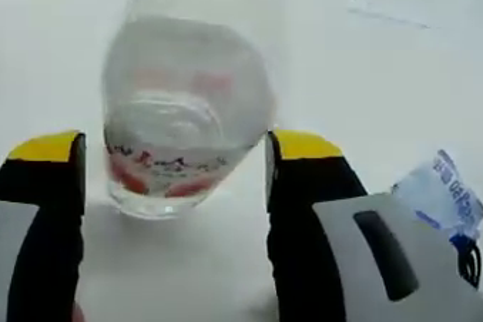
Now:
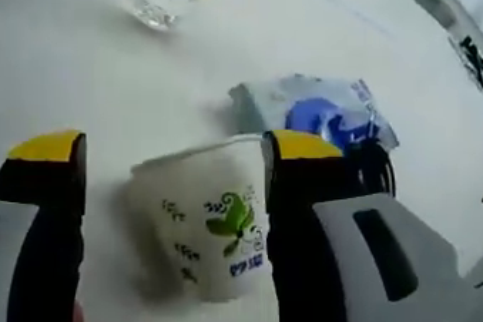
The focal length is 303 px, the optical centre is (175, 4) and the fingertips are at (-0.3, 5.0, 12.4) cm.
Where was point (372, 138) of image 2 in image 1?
[466, 236]
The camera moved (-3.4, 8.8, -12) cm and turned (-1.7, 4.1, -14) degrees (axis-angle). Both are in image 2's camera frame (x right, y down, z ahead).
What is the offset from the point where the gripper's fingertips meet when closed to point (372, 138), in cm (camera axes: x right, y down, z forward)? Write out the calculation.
In image 1: (466, 236)
Lens distortion: too large to triangulate
Depth by eye ~ 21.2 cm
Right of the camera ~ 17.9 cm
Down from the camera ~ 12.2 cm
From the fingertips = (right, down, depth) - fingertips = (17.9, 12.2, 21.2) - (-0.3, 5.0, 12.4) = (18.2, 7.2, 8.8) cm
Between the fingers? no
